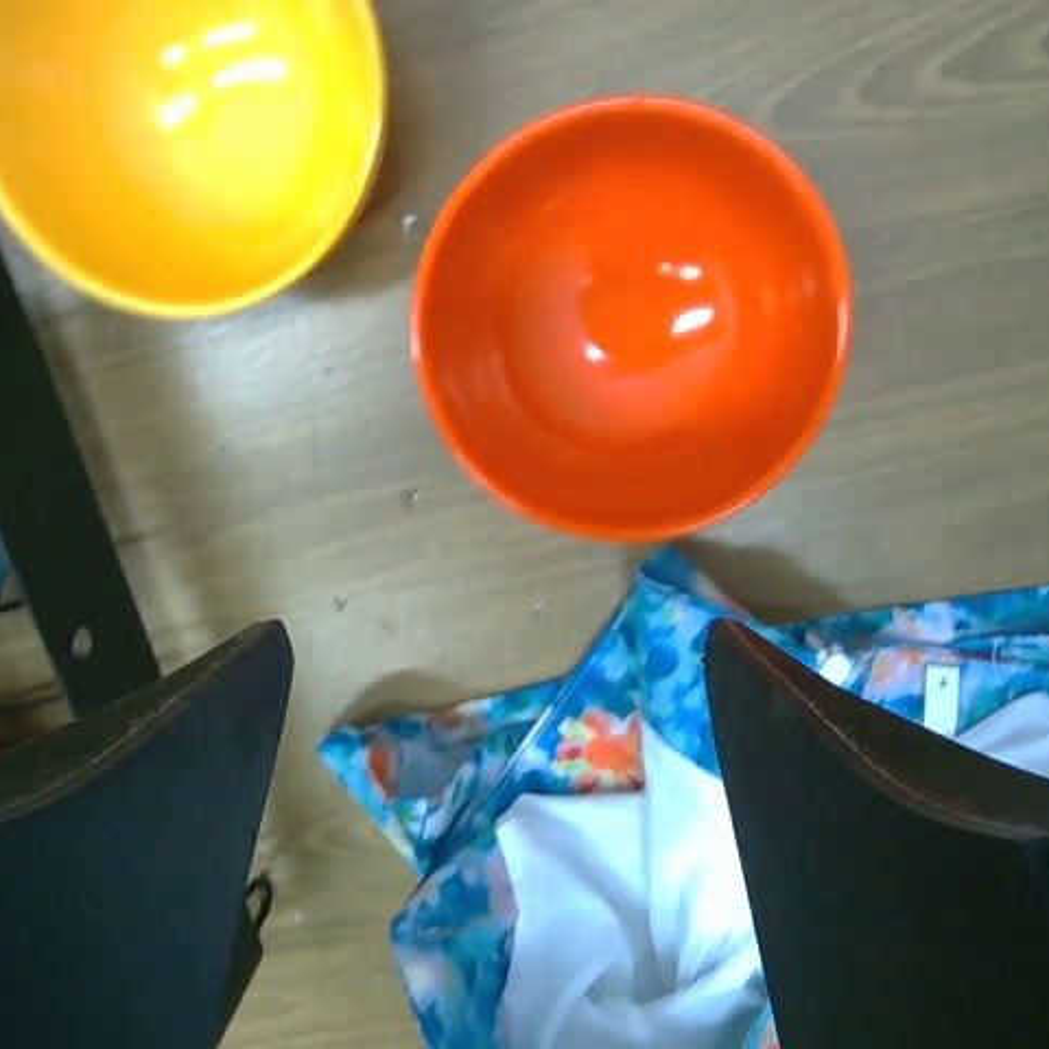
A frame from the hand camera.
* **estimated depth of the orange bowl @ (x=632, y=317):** 25.0 cm
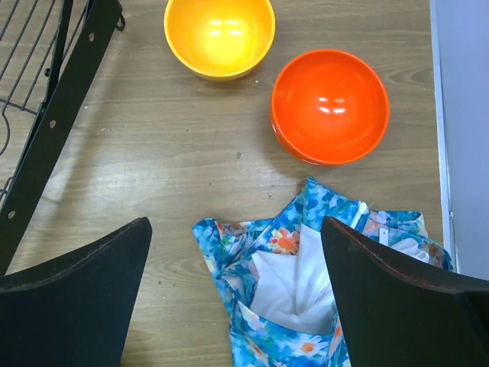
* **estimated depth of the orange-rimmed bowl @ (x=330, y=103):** 30.5 cm
